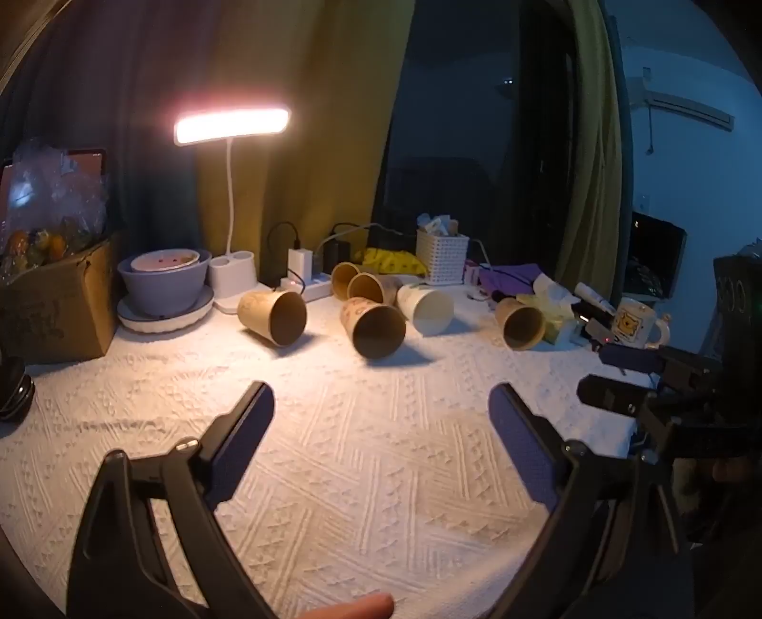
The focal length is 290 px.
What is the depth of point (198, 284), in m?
0.38
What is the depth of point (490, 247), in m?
1.21
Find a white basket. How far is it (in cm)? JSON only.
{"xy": [443, 254], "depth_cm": 62.8}
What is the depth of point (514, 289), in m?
0.59
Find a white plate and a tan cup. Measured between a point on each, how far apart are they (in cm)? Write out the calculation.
White plate: at (141, 323), depth ≈ 30.1 cm
Tan cup: at (276, 316), depth ≈ 36.2 cm
Offset in the image plane ≈ 19.2 cm
Depth offset = 36.2 − 30.1 = 6.1 cm
Distance = √(offset in the image plane² + depth offset²) = √(19.2² + 6.1²) = 20.1 cm
